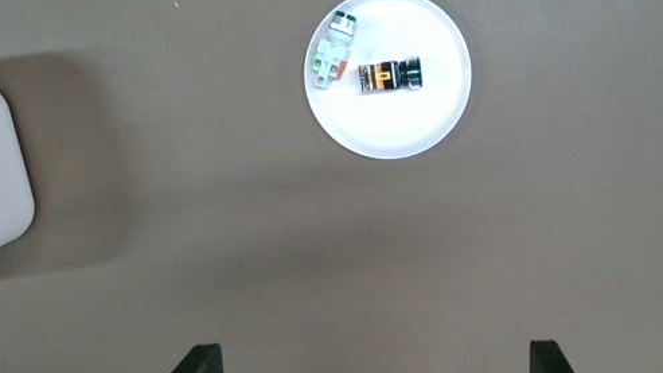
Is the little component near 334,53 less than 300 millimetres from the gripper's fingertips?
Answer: no
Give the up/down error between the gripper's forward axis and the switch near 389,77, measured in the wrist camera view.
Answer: Approximately 104 millimetres up.
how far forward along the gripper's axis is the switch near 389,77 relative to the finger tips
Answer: 410 millimetres more.
